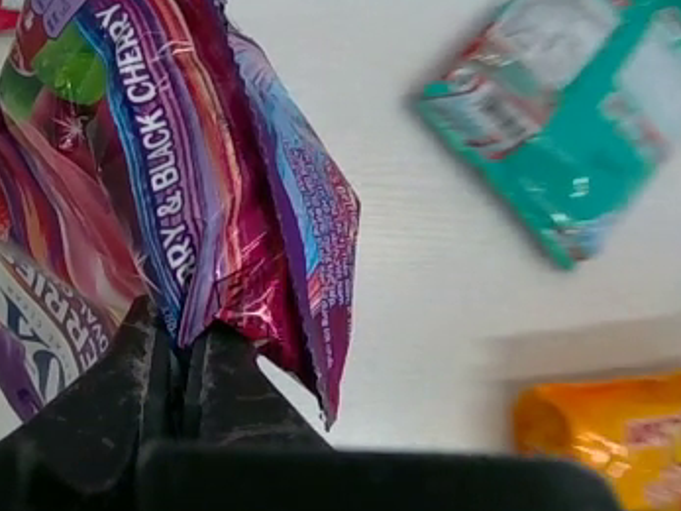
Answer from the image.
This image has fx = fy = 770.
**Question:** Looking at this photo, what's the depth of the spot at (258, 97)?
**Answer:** About 13.4 centimetres.

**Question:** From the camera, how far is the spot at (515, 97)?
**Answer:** About 41.5 centimetres.

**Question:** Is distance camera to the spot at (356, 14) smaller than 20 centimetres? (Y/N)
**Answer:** N.

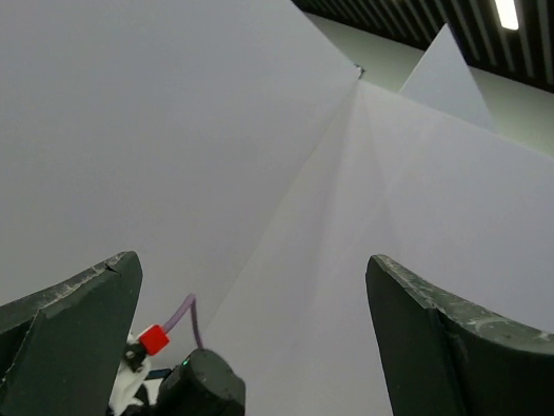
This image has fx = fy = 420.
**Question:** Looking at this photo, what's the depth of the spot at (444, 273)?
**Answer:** About 84.9 centimetres.

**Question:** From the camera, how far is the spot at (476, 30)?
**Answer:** About 344.4 centimetres.

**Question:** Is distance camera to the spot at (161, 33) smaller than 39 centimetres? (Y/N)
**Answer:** N.

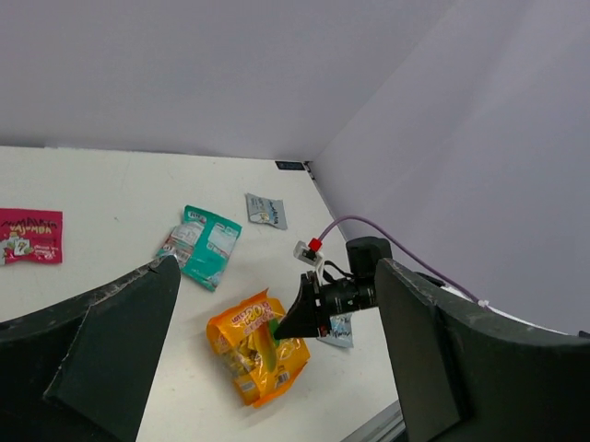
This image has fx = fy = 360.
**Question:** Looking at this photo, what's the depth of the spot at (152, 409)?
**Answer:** About 53.4 centimetres.

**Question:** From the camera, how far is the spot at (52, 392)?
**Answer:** About 7.3 centimetres.

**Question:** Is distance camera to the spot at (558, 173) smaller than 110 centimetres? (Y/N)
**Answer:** Y.

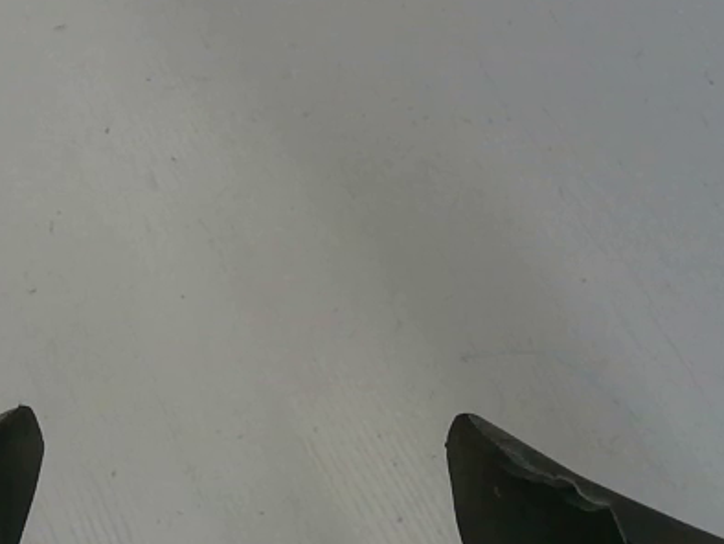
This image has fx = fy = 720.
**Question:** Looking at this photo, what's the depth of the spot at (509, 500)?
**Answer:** About 11.5 centimetres.

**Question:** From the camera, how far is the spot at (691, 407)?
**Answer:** About 33.2 centimetres.

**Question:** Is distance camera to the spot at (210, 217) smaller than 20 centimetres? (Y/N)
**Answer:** N.

